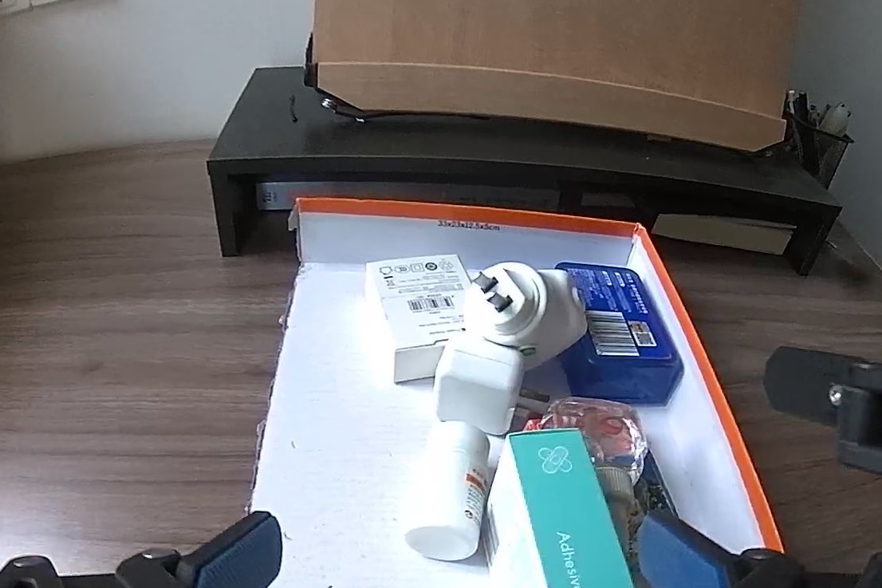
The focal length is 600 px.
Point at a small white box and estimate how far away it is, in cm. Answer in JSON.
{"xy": [418, 293], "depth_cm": 33.7}
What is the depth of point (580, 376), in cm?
32.2
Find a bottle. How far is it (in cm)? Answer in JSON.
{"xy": [449, 501], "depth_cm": 24.2}
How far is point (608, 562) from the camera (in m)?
0.189
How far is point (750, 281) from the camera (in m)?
0.450
